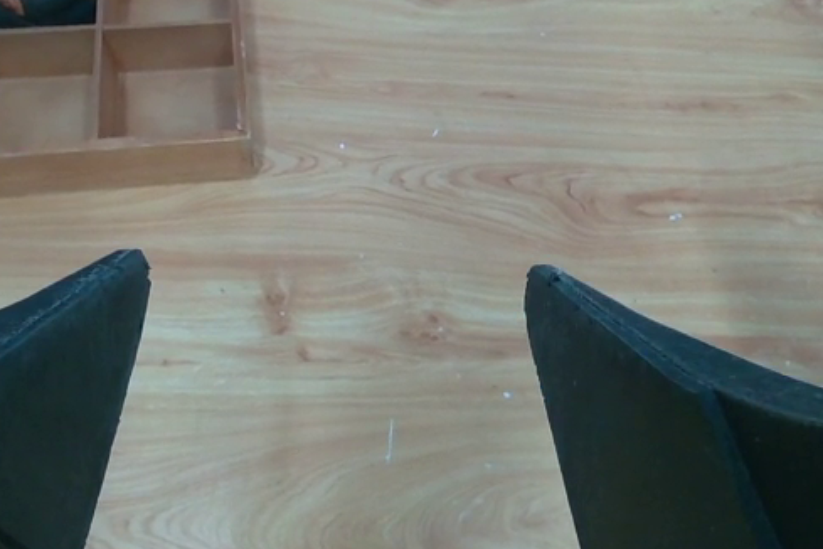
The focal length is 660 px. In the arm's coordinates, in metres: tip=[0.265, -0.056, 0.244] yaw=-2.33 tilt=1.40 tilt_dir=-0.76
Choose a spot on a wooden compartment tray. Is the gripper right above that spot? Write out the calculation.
Wooden compartment tray: pixel (132, 98)
Spot straight below the gripper: (307, 443)
Offset right in the picture ≈ -0.128 m
Offset up in the picture ≈ 0.211 m
Picture right, in the arm's axes = (cos(yaw), sin(yaw)) = (cos(-2.33), sin(-2.33)) = (-0.688, -0.725)
Picture up, in the arm's axes = (-sin(yaw), cos(yaw)) = (0.725, -0.688)
Move = offset right × picture right + offset up × picture up = -0.128 × (-0.688, -0.725) + 0.211 × (0.725, -0.688) = (0.241, -0.052) m
New position = tip + move = (0.265, -0.056) + (0.241, -0.052) = (0.506, -0.108) m
Distance to move = √(0.241² + (-0.052)²) = 0.247 m
Lined up (within 0.02 m)? 0.247 ≥ 0.02, so no
